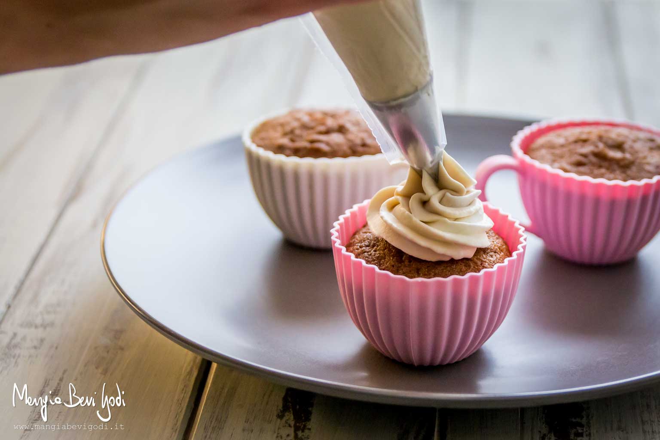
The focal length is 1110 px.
Operator: please estimate depth for the frosting swirl
[cm]
Robot: The frosting swirl sits about 43.3 cm away.
Operator: Estimate depth: the pink cupcake liner @ (426, 300). [cm]
Robot: Depth: 41.8 cm.
Operator: Work out how much farther the white cupcake liner @ (313, 187) lies from the camera than the chocolate cupcake top @ (420, 266) does. [cm]
Robot: 10.3 cm behind.
Operator: How far into the scene is the cupcake @ (427, 266), counting from the camera? [cm]
Robot: Approximately 42.7 cm.
Operator: If I'm looking through this camera, how far away is the point at (651, 254)? [cm]
Robot: Maybe 53.3 cm.
Operator: what is distance of the point at (214, 273) to the camera
[cm]
Robot: The point at (214, 273) sits about 51.8 cm away.
Operator: What's the camera's distance to the point at (31, 240)? [cm]
Robot: It's 57.7 cm away.
